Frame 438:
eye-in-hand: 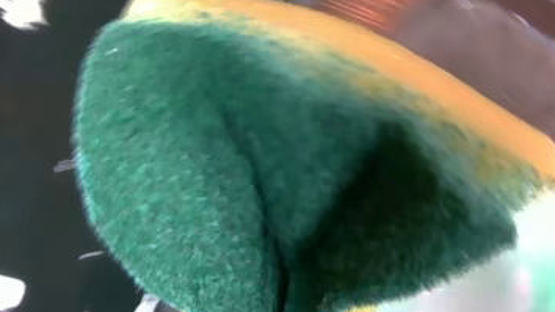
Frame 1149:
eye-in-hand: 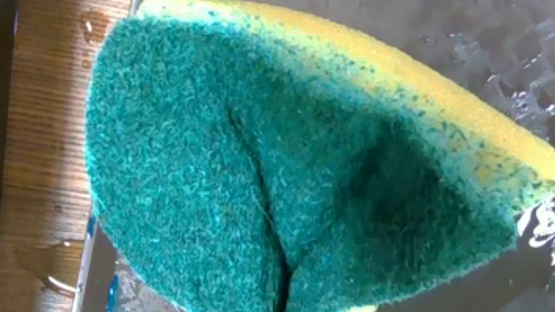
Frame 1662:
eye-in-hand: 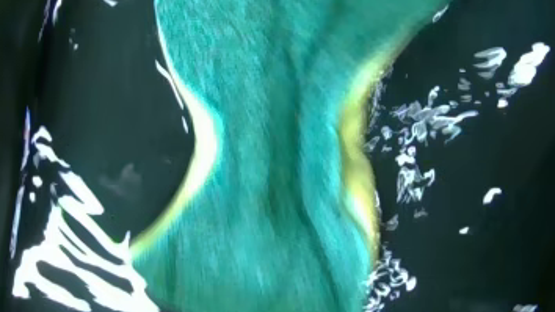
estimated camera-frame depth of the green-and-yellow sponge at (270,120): 12.2 centimetres
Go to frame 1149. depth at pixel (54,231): 22.4 centimetres
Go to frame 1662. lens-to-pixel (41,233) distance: 16.5 centimetres
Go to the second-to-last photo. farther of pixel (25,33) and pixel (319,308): pixel (25,33)
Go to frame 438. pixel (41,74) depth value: 21.2 centimetres
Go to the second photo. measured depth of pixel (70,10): 20.6 centimetres
